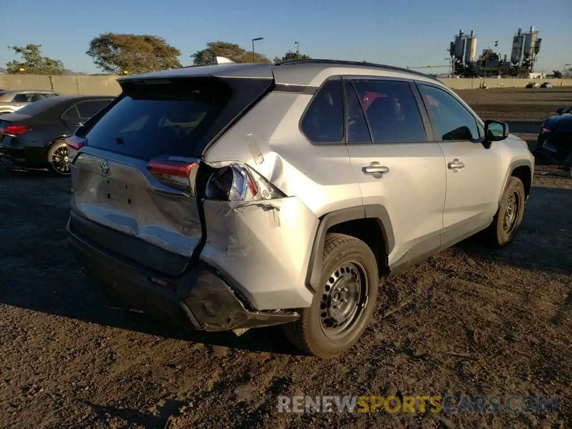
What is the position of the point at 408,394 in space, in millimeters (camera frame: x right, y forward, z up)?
(716, 2592, -1053)

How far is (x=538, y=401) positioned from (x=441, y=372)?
539mm

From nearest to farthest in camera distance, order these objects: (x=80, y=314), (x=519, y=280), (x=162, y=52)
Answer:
(x=80, y=314) → (x=519, y=280) → (x=162, y=52)

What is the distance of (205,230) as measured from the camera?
7.64ft

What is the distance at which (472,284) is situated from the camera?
13.5ft

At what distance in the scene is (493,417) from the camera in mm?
2410

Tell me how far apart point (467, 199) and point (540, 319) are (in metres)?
1.17

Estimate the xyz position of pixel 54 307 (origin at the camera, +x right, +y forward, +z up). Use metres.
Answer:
(-1.87, 3.57, -0.75)

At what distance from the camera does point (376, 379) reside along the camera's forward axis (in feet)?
8.96

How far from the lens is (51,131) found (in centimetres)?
832

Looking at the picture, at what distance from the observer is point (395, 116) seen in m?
3.46

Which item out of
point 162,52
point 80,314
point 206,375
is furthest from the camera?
point 162,52

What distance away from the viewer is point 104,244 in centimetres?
281

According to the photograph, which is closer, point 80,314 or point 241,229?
point 241,229

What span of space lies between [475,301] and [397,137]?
158 cm

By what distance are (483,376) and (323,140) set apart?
1.78m

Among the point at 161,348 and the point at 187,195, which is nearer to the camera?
the point at 187,195

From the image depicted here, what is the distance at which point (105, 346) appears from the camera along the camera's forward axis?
3.06 m

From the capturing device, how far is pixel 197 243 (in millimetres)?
2352

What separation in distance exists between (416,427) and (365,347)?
0.80 metres

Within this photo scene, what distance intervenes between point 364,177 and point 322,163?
0.39m

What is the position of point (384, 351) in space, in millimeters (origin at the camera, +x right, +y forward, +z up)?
(672, 3031, -941)
